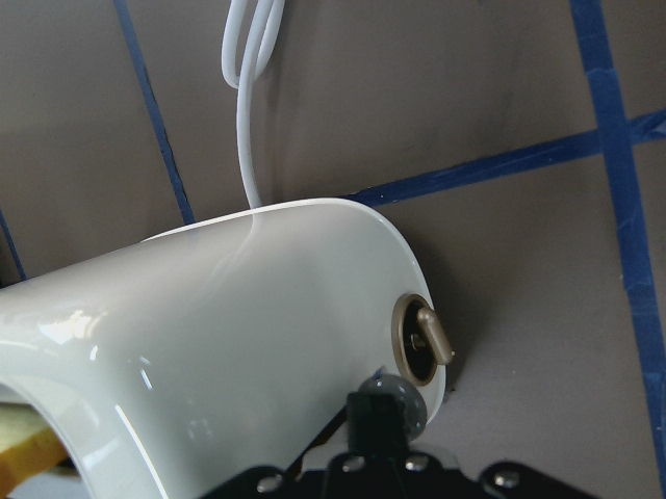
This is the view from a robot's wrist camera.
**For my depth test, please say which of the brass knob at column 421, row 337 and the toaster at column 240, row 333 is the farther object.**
the brass knob

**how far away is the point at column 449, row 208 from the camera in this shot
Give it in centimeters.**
22.9 cm

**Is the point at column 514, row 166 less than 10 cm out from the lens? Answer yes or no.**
no

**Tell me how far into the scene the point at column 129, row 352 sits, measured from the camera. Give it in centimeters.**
12.6 cm

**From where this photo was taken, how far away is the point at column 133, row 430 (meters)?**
0.120 m

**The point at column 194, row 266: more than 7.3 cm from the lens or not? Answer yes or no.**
yes

